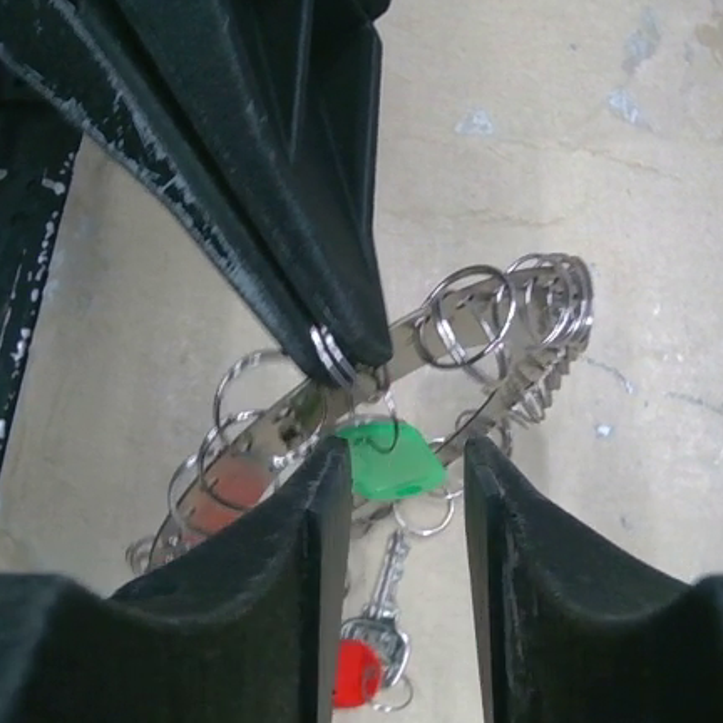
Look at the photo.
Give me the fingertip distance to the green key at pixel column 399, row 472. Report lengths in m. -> It's 0.010m.
